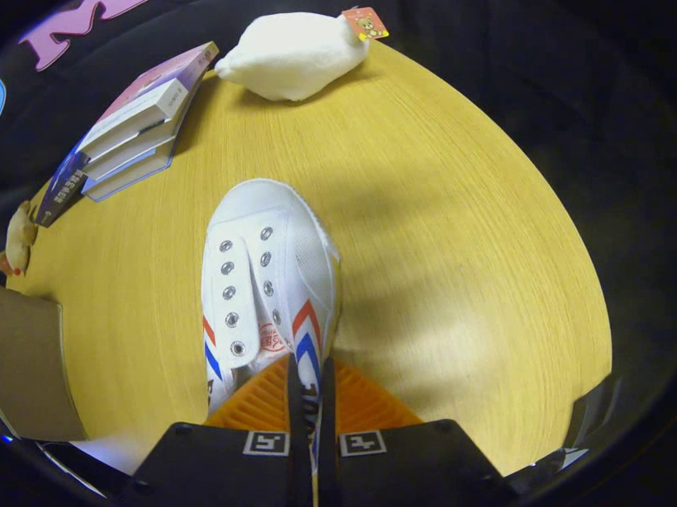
<question>does the wooden table located at x=440, y=218 sit further than 13 centimetres away from the lens
True or false?</question>
<answer>true</answer>
<question>From this vantage point, how far off is the white plush toy located at x=291, y=53?</question>
<answer>19.2 centimetres</answer>
<question>Is point x=459, y=169 farther from the camera than the white canvas shoe located at x=266, y=275, or is it the other way around?</question>
<answer>point x=459, y=169</answer>
<question>Find the distance between point x=86, y=309 and the camera.</question>
<answer>21.5 centimetres</answer>
<question>camera-to-point x=414, y=114 minus camera-to-point x=502, y=231?</question>
<answer>5.9 centimetres</answer>
<question>Is point x=492, y=392 farther from the camera than point x=341, y=431, or is it the other way around?</question>
<answer>point x=492, y=392</answer>
